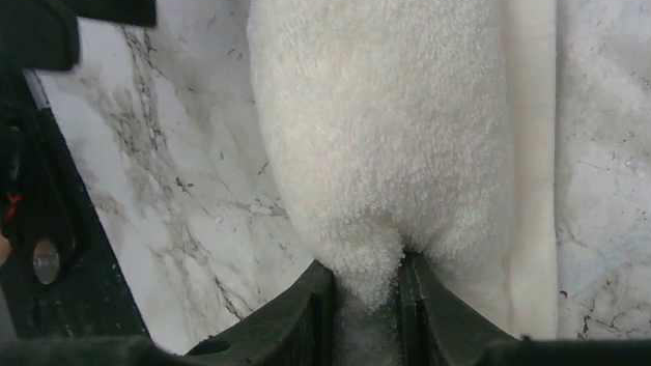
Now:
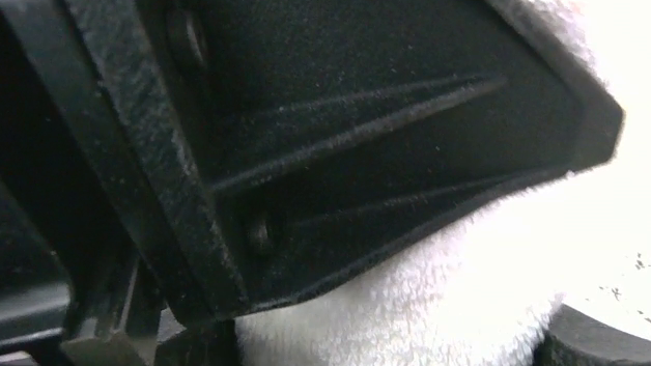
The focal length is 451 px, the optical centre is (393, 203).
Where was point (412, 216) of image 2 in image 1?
moved
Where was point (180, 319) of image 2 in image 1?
on the gripper
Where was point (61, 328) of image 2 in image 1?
moved
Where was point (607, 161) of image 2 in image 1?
moved
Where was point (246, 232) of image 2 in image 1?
moved
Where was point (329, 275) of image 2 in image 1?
moved
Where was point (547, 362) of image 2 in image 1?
on the gripper
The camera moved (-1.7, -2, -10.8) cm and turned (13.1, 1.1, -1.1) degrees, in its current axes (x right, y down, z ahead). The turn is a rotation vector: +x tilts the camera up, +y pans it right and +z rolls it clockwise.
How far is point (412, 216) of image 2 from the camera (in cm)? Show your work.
Match in image 1: it moved, so can't triangulate
Depth by eye ≈ 7.2 cm
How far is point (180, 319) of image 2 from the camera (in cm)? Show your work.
Match in image 1: it moves with the camera, so can't triangulate
Depth by eye ≈ 6.3 cm
